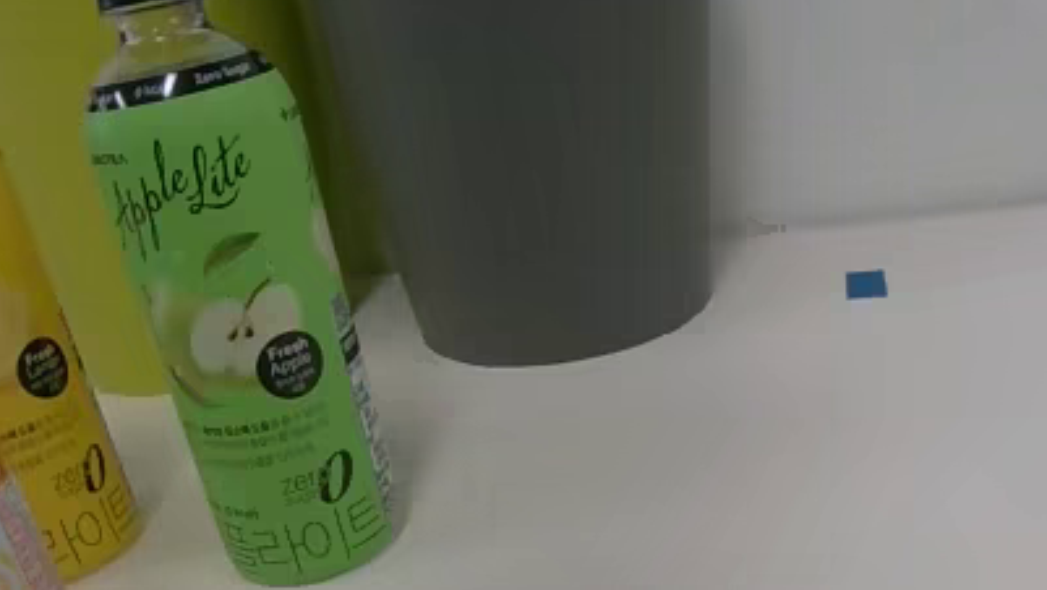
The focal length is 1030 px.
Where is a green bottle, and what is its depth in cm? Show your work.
Position in the image: (204, 170)
Edge pixels: (130, 273), (325, 222)
Size in pixels = sqrt((325 - 130)**2 + (273 - 222)**2) = 202 px
Actual size ~ 5.9 cm
Distance from the camera = focal length * actual size / size in pixels = 1030 * 5.9 / 202 = 30.1 cm
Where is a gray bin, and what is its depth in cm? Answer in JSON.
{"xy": [523, 56], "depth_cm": 41.6}
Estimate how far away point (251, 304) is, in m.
0.304
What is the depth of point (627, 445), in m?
0.397
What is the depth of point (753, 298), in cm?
51.7
